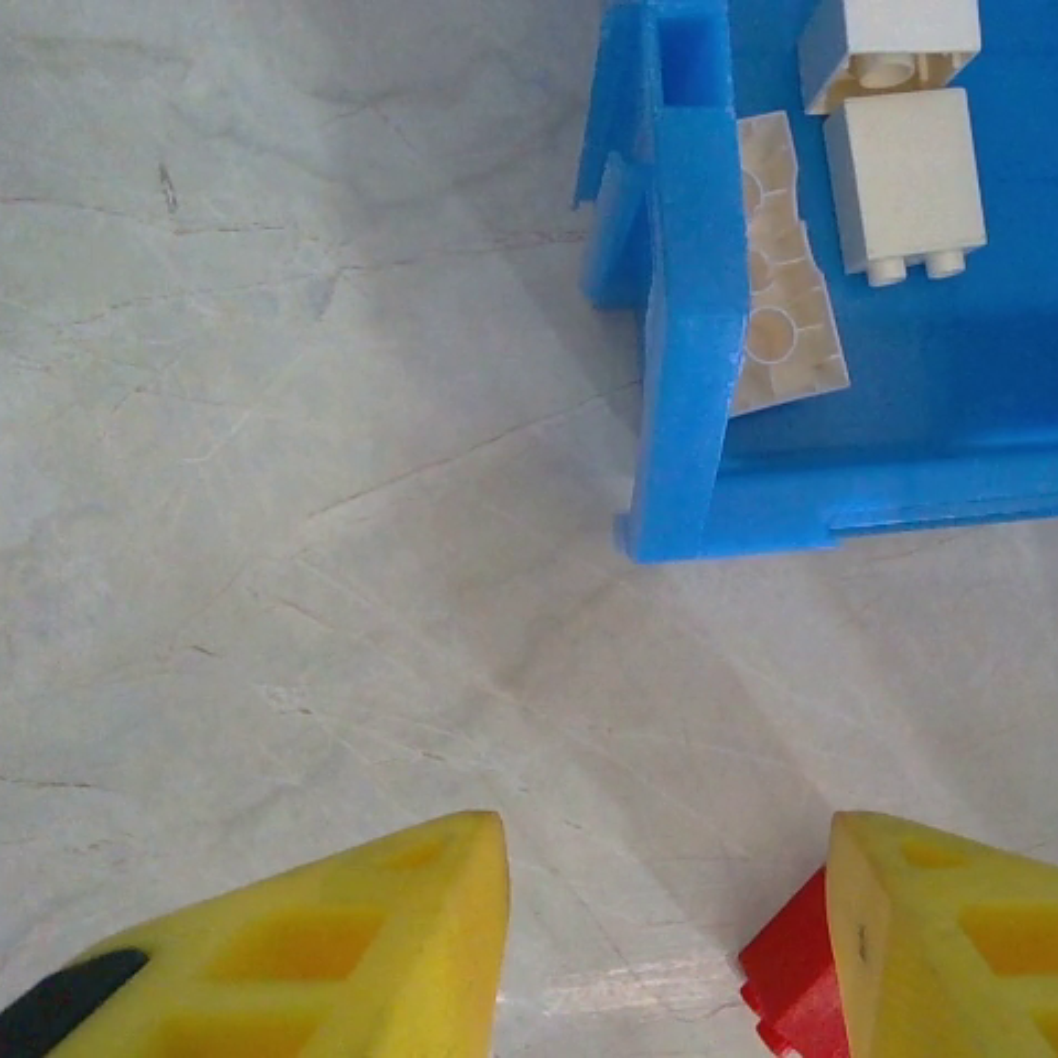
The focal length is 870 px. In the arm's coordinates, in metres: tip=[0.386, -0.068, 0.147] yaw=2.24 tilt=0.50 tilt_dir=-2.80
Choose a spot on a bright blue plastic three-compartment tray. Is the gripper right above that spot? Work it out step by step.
Bright blue plastic three-compartment tray: at (684, 331)
Spot straight below the gripper: (574, 680)
Gap right in the picture ≈ 0.006 m
Gap up in the picture ≈ 0.060 m
Picture right, in the arm's axes = (cos(yaw), sin(yaw)) = (cos(2.24), sin(2.24)) = (-0.620, 0.784)
Picture up, in the arm's axes = (-sin(yaw), cos(yaw)) = (-0.784, -0.620)
Move = gap right × picture right + gap up × picture up = 0.006 × (-0.620, 0.784) + 0.060 × (-0.784, -0.620) = (-0.051, -0.032) m
Goal = tip + move = (0.386, -0.068) + (-0.051, -0.032) = (0.335, -0.100) m
Length of the move = √((-0.051)² + (-0.032)²) = 0.060 m
Lined up (within 0.02 m)? 0.060 ≥ 0.02, so no
